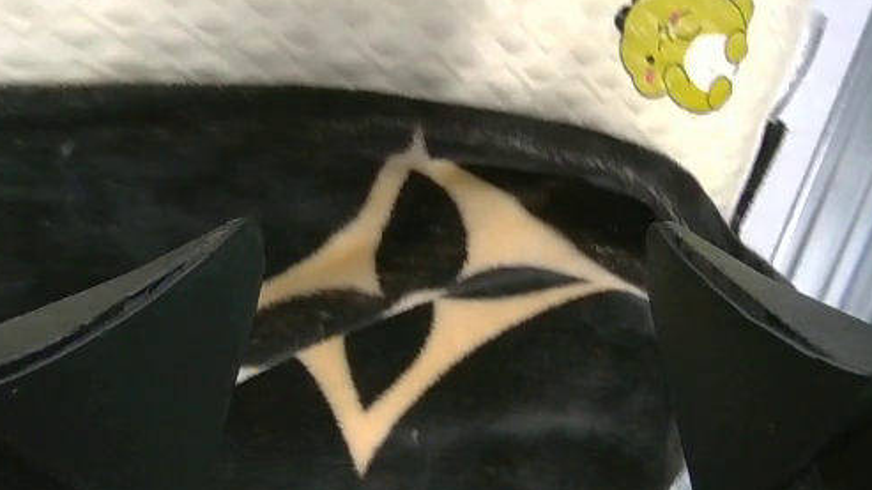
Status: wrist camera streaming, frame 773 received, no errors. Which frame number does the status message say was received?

Frame 773

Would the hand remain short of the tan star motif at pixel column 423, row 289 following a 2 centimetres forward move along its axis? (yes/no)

Yes

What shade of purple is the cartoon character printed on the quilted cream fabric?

It's not purple; it's green.

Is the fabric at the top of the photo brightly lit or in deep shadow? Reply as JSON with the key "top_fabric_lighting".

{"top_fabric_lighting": "brightly lit"}

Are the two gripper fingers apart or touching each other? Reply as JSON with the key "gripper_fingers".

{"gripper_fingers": "apart"}

